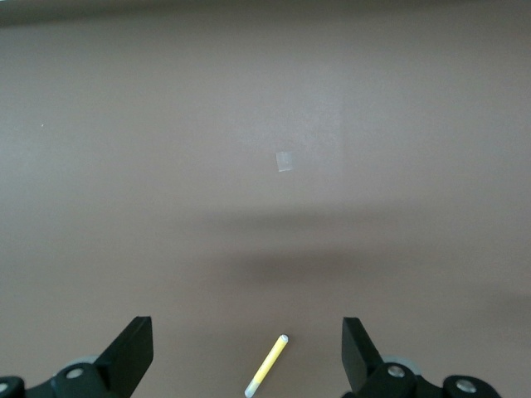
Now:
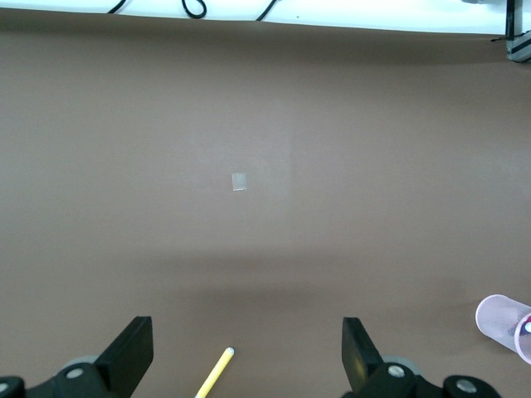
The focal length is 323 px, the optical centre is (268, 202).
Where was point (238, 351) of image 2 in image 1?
[293, 339]
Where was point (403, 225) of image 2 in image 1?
[481, 202]
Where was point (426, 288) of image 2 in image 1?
[510, 275]
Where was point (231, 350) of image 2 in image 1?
[284, 337]
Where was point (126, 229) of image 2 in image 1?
[171, 217]
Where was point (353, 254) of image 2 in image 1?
[417, 236]
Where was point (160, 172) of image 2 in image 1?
[200, 156]
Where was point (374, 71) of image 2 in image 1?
[443, 14]
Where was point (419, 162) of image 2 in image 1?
[503, 123]
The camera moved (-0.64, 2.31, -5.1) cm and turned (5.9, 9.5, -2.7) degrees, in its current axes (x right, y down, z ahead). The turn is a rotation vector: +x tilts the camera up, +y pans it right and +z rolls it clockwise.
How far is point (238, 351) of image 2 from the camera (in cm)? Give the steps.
Same point in image 1: (293, 339)
Lens distortion: small
With the camera's turn undone = (293, 339) rotated by (-5.9, -9.5, 2.7) degrees = (232, 380)
Parallax in y = 380 − 351 = 29 px
Pixels from centre = 380 − 202 = 178 px
Depth = (focal length × move down − pixels from centre × move ahead) ÷ parallax = (323 × 2.31 − 178 × (-5.1)) ÷ 29 = (746.13 − (-907.8)) ÷ 29 = 1653.93 ÷ 29 = 57.0 cm
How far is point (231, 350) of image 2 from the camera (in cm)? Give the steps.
Same point in image 1: (284, 337)
Lens distortion: small
With the camera's turn undone = (284, 337) rotated by (-5.9, -9.5, 2.7) degrees = (222, 379)
Parallax in y = 379 − 350 = 29 px
Pixels from centre = 379 − 202 = 177 px
Depth = (focal length × move down − pixels from centre × move ahead) ÷ parallax = (323 × 2.31 − 177 × (-5.1)) ÷ 29 = (746.13 − (-902.7)) ÷ 29 = 1648.83 ÷ 29 = 56.9 cm
